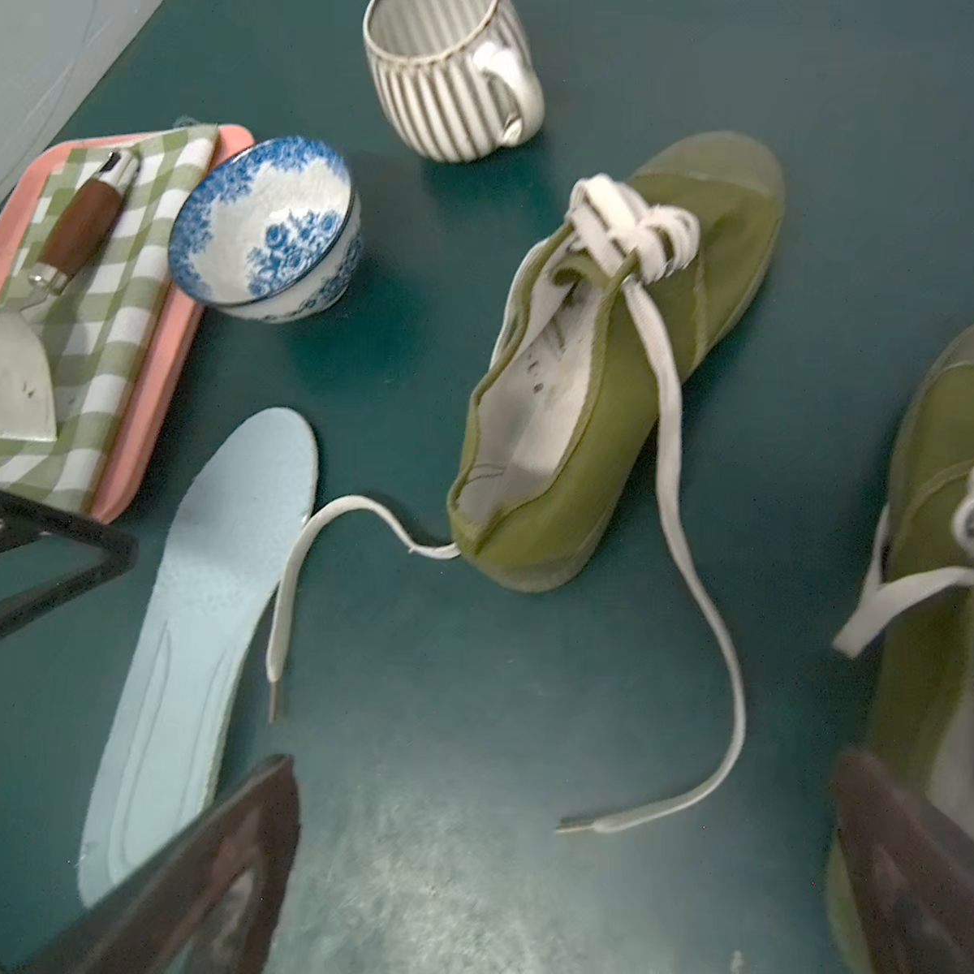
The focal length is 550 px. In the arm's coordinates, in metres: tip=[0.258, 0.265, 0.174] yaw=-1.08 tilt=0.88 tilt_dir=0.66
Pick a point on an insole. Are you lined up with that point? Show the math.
Insole: at (243, 512)
Spot straight below the gripper: (628, 752)
Gap right in the image ≈ -0.223 m
Gap up in the image ≈ 0.118 m
Image right, in the arm's axes = (cos(yaw), sin(yaw)) = (cos(-1.08), sin(-1.08)) = (0.471, -0.882)
Image up, in the arm's axes = (-sin(yaw), cos(yaw)) = (0.882, 0.471)
Move = gap right × image right + gap up × image up = -0.223 × (0.471, -0.882) + 0.118 × (0.882, 0.471) = (-0.001, 0.252) m
Target = tip + move = (0.258, 0.265) + (-0.001, 0.252) = (0.257, 0.517) m
Distance to move = √((-0.001)² + 0.252²) = 0.252 m
Lined up (within 0.02 m)? 0.252 ≥ 0.02, so no
